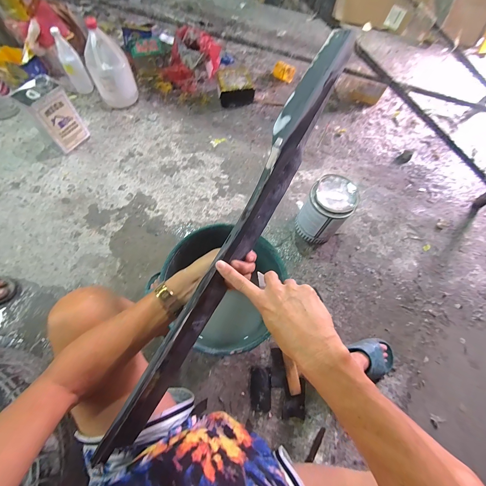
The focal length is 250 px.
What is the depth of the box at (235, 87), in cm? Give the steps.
Opposite edges: (236, 66), (236, 107)
Physical size ≈ 20.7 cm
Size in the image = 107 - 66 = 41 px
Depth = focal length · physical size / size in the image = 250 · 20.7 / 41 = 126.2 cm
